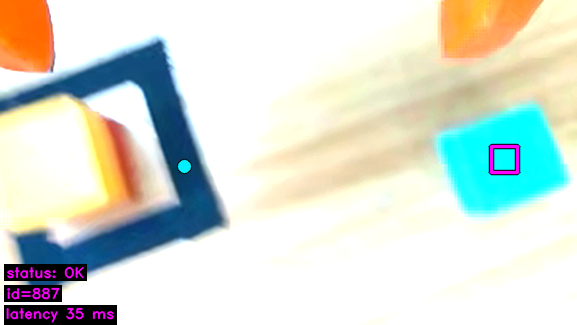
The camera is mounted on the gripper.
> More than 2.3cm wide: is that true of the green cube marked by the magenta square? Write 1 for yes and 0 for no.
1
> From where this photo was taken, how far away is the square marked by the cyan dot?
approximately 32.5cm
